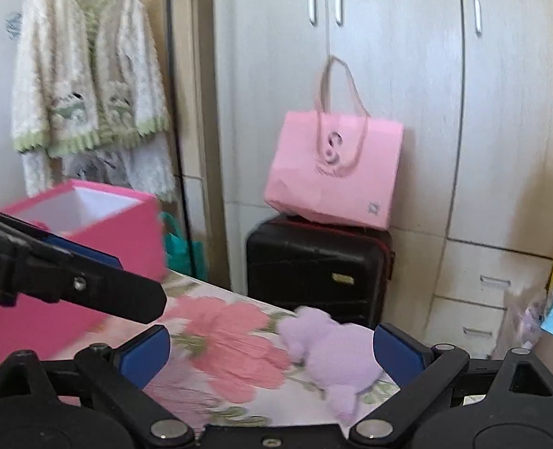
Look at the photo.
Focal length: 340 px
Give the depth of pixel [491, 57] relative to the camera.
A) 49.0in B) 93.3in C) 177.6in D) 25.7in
D
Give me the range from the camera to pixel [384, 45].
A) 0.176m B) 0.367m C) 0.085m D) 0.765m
D
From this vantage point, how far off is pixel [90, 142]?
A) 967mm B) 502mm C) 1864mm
A
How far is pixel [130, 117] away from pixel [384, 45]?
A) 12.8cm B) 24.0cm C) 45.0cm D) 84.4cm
D
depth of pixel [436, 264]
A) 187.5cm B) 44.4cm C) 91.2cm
C
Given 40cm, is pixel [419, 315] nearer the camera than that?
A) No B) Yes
A
